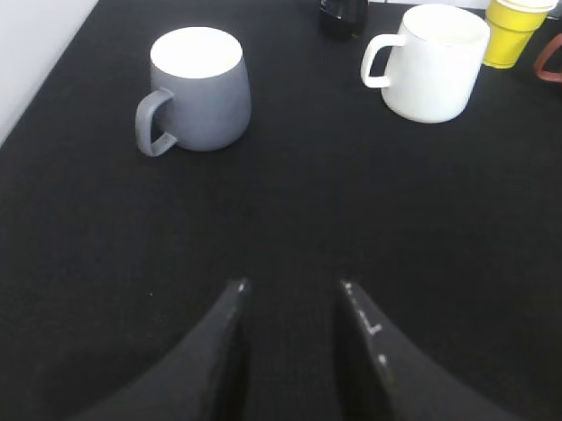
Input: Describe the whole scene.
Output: A black tabletop fills most of the view, largely empty in the middle. An upside-down grey mug is at the upper left and a white one at the upper right, with a yellow object, a black object and a reddish-brown curved piece cut off by the edges. Two blurry dark gripper fingers reach in from the bottom.
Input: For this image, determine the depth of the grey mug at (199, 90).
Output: Measured from the camera, the grey mug at (199, 90) is 0.360 m away.
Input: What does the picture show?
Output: A black surface with a grey mug, a white mug and a few partly visible objects near the top edge, with blurry dark gripper fingers at the bottom.
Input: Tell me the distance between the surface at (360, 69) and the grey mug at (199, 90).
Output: The actual distance between the surface at (360, 69) and the grey mug at (199, 90) is close to 0.225 m.
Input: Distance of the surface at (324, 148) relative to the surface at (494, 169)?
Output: The straight-line distance between the surface at (494, 169) and the surface at (324, 148) is 0.157 m.
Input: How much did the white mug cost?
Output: Can't tell from the photo.
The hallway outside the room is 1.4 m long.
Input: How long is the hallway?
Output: 1.4 m
